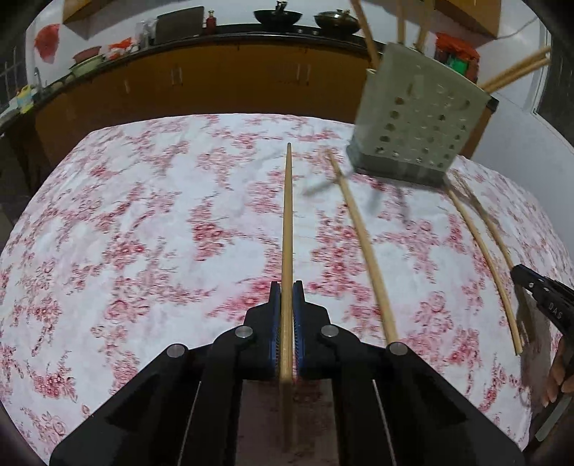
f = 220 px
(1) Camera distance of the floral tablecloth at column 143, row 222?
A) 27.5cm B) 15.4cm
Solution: B
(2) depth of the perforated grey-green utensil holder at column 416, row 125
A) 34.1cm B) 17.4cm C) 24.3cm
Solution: B
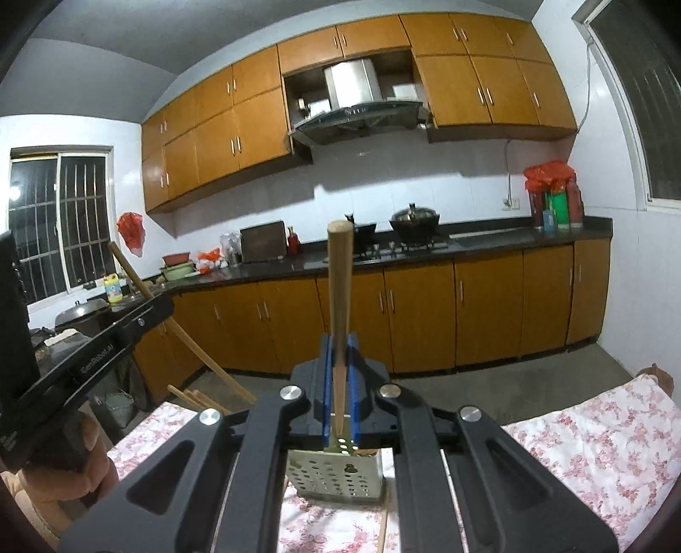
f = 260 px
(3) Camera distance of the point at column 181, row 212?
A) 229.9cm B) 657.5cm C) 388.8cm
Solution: A
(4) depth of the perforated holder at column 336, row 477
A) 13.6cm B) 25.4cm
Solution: B
